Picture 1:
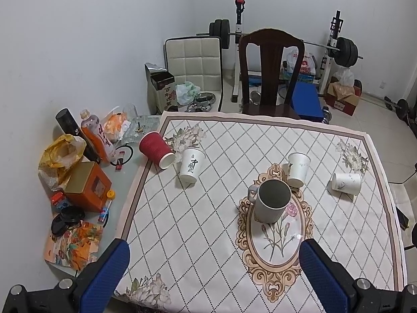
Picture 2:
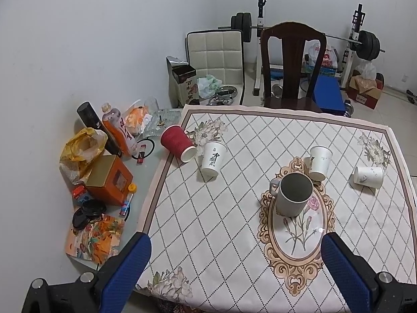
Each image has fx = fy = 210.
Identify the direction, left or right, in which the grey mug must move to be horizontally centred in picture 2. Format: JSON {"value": "left"}
